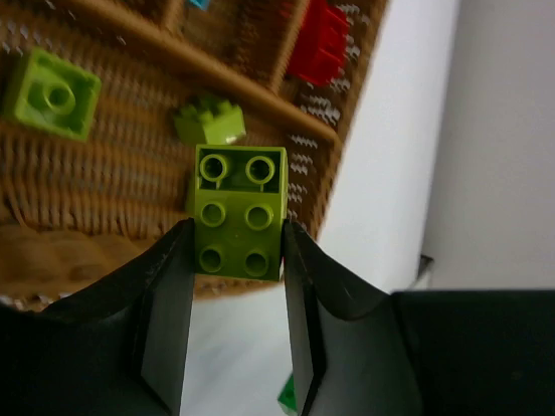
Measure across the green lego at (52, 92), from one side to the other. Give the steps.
Actual size ≈ 3.1 cm
Edge pixels: (42, 128), (63, 60)
Apparent size = √((63 − 42)² + (128 − 60)²) = 71 px
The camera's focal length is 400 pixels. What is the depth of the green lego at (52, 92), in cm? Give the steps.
Distance from the camera = focal length × actual size / apparent size = 400 × 3.1 / 71 = 17.5 cm
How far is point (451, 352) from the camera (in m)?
0.031
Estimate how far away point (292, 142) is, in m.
0.341
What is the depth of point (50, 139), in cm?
19.8
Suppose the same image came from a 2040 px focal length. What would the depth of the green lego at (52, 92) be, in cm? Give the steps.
Distance from the camera = focal length × actual size / apparent size = 2040 × 3.1 / 71 = 89.1 cm
